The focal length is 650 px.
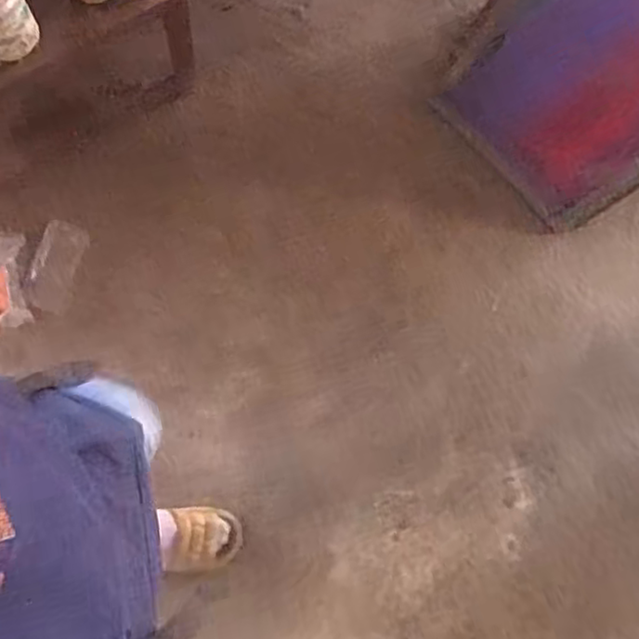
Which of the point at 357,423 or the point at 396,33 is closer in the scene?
the point at 357,423

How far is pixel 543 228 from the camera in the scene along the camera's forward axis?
1.55 meters

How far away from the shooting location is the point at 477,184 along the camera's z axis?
61.08 inches

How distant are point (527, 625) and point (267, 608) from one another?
0.51 meters

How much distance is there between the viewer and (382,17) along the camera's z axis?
1664mm

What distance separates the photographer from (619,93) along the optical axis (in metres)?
1.26

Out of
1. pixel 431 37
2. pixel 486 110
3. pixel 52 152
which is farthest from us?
pixel 431 37

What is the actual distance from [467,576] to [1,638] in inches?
47.97

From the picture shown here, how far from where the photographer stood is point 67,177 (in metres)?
1.37

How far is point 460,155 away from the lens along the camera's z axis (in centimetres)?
157.0

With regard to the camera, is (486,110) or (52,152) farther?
(486,110)

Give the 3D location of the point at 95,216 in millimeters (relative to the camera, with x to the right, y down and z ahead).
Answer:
(-508, -236, 1404)

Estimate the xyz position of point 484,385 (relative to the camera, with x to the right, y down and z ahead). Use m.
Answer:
(0.353, 0.130, 1.486)

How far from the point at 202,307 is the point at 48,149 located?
1.604 feet

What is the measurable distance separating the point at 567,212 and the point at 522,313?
255 mm

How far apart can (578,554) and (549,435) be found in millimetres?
237

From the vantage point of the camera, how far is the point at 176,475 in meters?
1.35

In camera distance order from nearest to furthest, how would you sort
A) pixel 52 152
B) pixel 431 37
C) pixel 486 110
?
1. pixel 52 152
2. pixel 486 110
3. pixel 431 37

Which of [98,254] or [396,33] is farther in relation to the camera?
[396,33]

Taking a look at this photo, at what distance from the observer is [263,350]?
1.43 meters

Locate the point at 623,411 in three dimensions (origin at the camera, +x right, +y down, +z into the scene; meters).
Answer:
(0.666, 0.186, 1.542)

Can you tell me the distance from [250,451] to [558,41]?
105.8 centimetres

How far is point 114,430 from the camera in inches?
22.68
